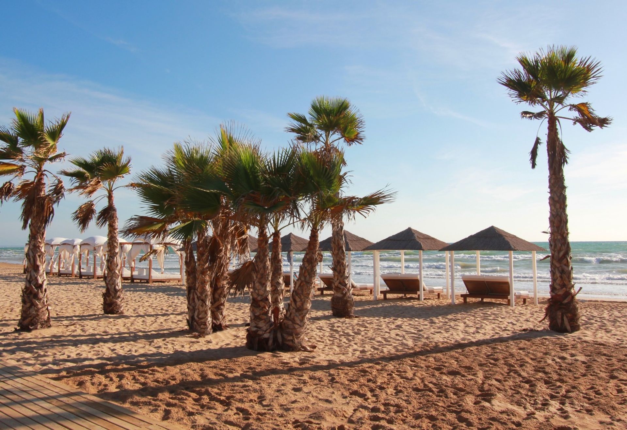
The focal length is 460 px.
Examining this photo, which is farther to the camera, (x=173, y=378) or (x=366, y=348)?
(x=366, y=348)

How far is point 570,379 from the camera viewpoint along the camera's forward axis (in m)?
5.95

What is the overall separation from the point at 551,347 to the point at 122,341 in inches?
297

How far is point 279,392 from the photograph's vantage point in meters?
5.37

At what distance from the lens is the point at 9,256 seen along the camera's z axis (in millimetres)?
76125

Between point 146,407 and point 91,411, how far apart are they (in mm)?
521

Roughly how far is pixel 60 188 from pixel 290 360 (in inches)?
232

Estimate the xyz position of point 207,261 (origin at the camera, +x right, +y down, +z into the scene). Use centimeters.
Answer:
(-193, 84, 842)

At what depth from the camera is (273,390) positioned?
215 inches

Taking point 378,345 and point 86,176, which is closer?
point 378,345

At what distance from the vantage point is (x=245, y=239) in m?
8.78

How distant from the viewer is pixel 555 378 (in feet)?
19.7

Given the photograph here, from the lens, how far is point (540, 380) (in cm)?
594

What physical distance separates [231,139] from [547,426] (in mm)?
6454

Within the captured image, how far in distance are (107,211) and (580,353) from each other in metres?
10.3

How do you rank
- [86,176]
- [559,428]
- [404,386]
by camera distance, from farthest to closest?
[86,176], [404,386], [559,428]

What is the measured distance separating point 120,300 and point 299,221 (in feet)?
22.7

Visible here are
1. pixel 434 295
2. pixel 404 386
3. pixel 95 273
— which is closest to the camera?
pixel 404 386

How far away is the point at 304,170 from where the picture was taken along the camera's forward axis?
22.2 ft

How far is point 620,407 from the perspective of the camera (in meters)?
4.89

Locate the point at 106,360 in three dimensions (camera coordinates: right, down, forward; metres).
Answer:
(-3.07, 2.17, 6.90)

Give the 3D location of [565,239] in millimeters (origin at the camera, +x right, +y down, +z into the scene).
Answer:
(5119, 497, 9414)

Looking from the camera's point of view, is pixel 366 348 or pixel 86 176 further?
pixel 86 176
